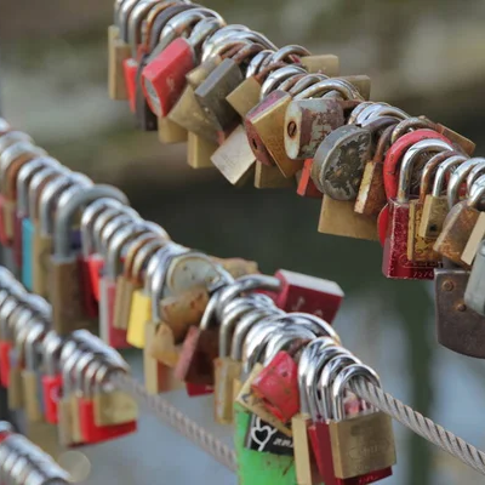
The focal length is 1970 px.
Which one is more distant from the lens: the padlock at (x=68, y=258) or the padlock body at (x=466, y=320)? The padlock.
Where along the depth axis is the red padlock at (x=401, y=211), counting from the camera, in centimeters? 90.6 centimeters.
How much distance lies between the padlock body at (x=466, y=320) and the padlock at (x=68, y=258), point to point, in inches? 17.9 inches.
